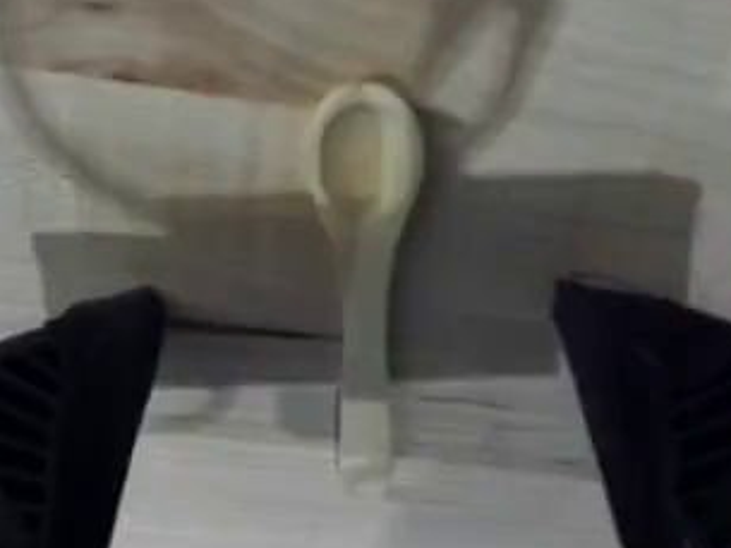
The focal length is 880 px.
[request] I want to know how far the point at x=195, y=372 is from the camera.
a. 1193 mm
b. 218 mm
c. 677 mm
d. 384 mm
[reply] b. 218 mm
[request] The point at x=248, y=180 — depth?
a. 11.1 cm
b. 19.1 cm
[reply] b. 19.1 cm
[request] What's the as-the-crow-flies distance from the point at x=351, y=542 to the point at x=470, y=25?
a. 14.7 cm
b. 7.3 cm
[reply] a. 14.7 cm
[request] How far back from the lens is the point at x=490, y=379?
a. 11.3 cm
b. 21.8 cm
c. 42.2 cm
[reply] b. 21.8 cm
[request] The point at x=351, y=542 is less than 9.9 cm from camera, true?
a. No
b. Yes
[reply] a. No
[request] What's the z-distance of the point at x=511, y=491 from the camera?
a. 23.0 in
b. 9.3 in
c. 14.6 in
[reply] b. 9.3 in
